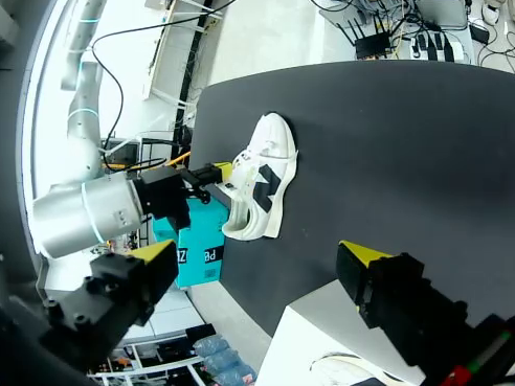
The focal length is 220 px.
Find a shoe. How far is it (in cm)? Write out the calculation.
Position in the image: (260, 183)
Endpoints: (243, 241), (278, 114)
Span in the image = √((278 - 243)² + (241 - 114)²) = 132 px
Physical span ≈ 28.5 cm
Distance = focal length × physical span / span in the image = 220 × 28.5 / 132 = 47.5 cm
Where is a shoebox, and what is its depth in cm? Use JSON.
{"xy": [312, 340], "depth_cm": 22.3}
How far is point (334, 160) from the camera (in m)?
0.388
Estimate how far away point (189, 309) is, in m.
2.777
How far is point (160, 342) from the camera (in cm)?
200.4
